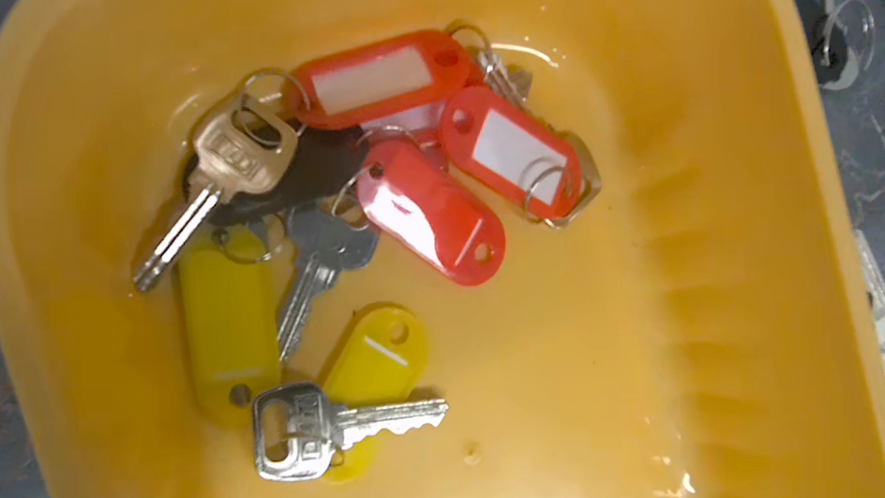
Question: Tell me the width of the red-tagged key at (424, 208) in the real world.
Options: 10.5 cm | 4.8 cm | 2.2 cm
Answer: 2.2 cm

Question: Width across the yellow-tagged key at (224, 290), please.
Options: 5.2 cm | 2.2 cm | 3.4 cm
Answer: 2.2 cm

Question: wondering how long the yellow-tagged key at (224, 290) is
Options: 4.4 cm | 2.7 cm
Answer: 4.4 cm

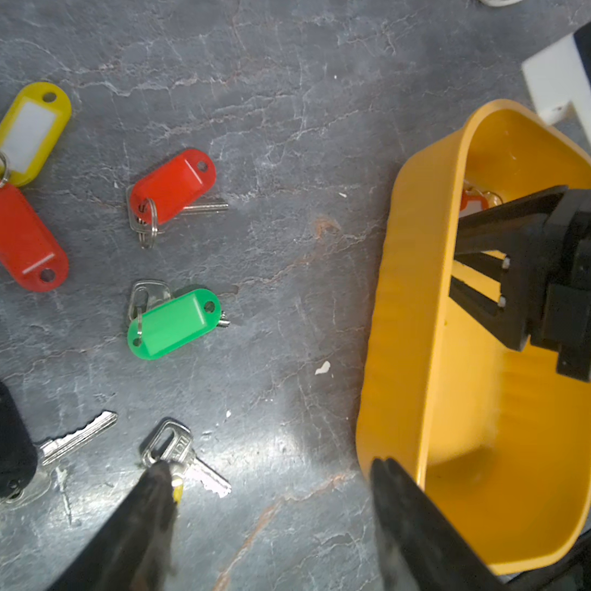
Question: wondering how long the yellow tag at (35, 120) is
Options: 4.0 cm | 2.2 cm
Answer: 4.0 cm

